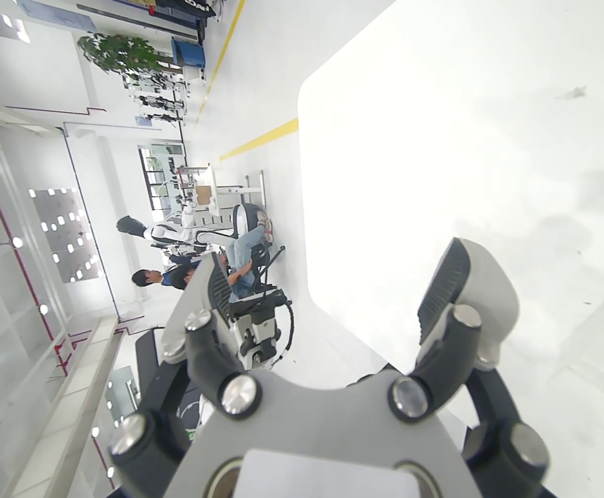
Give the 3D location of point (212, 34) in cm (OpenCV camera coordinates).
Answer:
(-143.3, -352.0, 364.7)

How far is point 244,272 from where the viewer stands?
7.972 feet

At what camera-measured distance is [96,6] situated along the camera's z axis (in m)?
3.479

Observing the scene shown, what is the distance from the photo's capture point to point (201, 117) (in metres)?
5.427

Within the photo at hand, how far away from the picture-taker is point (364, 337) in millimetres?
482

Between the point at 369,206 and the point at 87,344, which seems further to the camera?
the point at 87,344

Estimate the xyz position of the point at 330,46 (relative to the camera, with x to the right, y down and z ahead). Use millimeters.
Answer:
(191, -1305, 1345)

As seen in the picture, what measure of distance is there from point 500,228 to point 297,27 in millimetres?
2189

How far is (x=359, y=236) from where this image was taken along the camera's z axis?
0.437 m

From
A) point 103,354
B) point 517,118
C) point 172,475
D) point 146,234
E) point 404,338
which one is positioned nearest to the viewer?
point 172,475

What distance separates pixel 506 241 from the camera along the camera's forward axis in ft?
0.718

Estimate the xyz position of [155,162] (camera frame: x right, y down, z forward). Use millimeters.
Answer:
(-3702, -2267, 6090)

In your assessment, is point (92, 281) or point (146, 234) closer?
point (146, 234)

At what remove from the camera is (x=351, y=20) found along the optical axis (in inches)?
45.67

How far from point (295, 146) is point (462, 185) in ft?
6.348

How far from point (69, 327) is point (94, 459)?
2.889 m

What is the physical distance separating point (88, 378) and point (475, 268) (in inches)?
293.61

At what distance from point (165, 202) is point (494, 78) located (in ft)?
23.541

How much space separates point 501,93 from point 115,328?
7.863 metres

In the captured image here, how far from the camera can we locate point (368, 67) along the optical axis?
335mm

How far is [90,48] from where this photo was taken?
13.200 feet

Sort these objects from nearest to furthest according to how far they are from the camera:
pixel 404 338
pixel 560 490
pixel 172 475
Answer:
pixel 172 475, pixel 560 490, pixel 404 338

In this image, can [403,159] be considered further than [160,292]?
No
